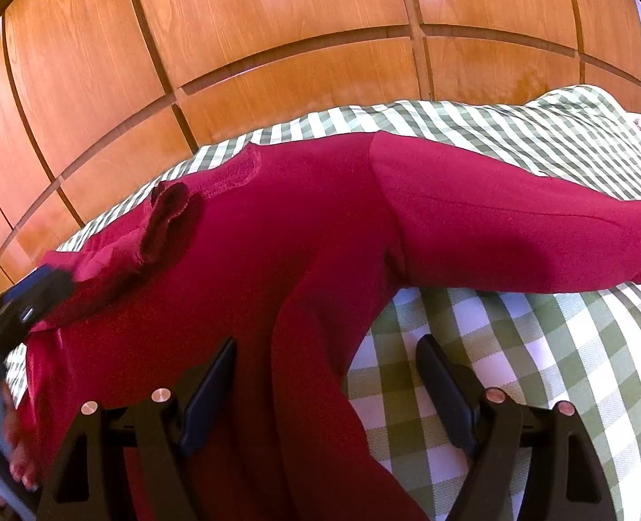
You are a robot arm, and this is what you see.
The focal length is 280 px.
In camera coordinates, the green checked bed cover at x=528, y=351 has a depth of 4 in.
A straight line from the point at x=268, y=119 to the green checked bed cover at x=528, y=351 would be 18 in long.
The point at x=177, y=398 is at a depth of 3 in.
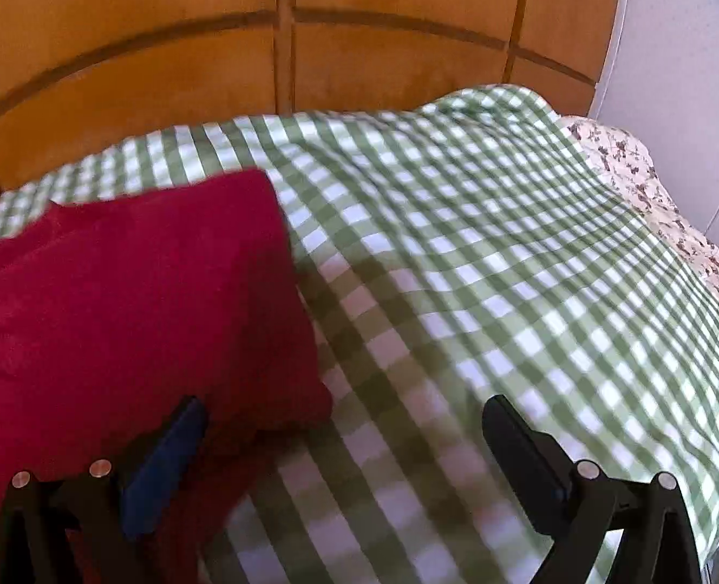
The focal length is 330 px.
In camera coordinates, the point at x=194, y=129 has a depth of 11 in.
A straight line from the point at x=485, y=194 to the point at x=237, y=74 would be 12 in long.
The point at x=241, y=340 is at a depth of 5 in.
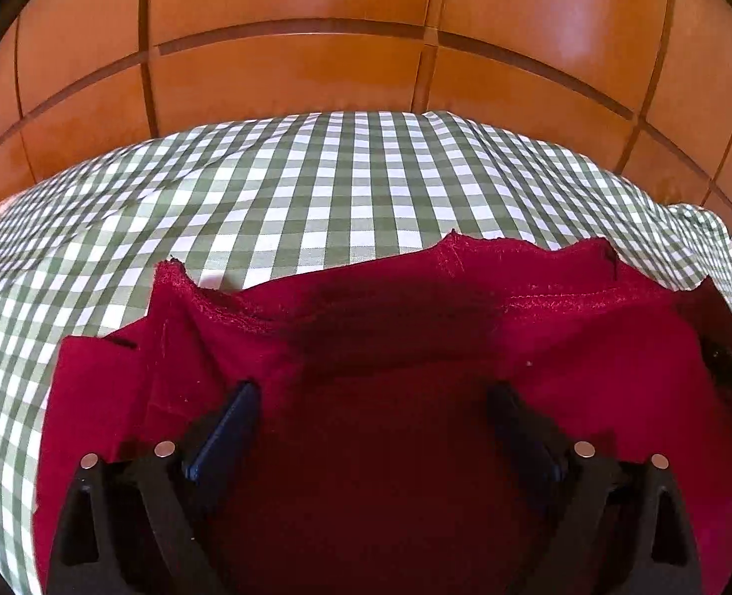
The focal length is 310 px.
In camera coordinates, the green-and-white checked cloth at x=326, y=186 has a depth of 9 in.
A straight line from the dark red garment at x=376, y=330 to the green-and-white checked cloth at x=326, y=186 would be 5 in long.
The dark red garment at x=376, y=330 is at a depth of 5 in.
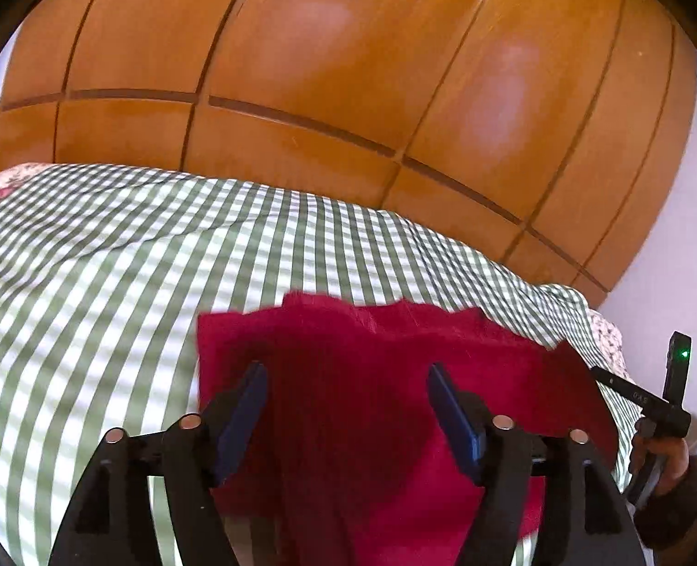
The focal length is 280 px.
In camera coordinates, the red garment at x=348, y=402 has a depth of 7 in.
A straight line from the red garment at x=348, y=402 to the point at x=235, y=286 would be 6 in long.
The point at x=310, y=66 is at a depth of 14 in.
